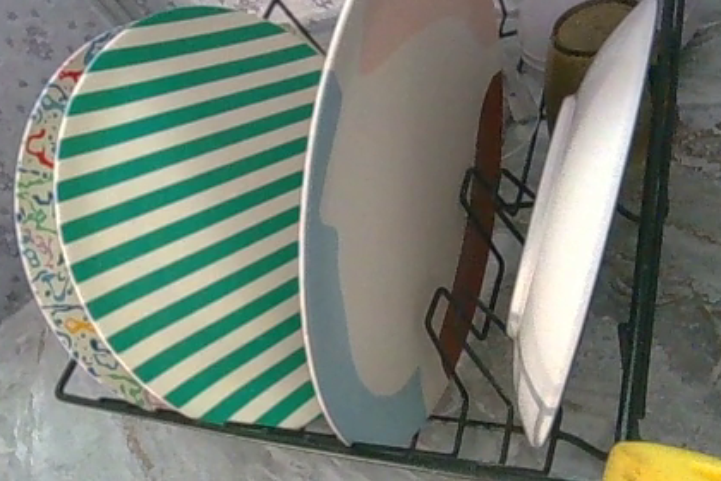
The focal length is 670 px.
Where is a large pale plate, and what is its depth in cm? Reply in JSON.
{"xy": [584, 188], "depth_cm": 21.7}
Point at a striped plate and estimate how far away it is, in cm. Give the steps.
Location: (184, 131)
Opposite edges: (185, 415), (189, 8)
Size in pixels = √((189 - 185)² + (415 - 8)²) = 407 px
Actual size ≈ 22.9 cm
Distance = focal length · actual size / size in pixels = 670 · 22.9 / 407 = 37.7 cm
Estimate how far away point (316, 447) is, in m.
0.29
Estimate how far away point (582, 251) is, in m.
0.21
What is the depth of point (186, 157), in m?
0.37
